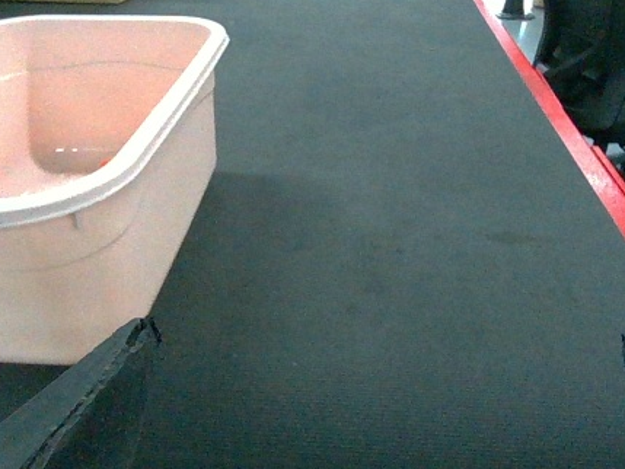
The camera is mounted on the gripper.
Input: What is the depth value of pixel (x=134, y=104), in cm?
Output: 57.5 cm
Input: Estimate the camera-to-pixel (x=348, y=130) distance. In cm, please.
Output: 69.9 cm
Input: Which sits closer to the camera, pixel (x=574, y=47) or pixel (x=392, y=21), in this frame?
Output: Pixel (x=392, y=21)
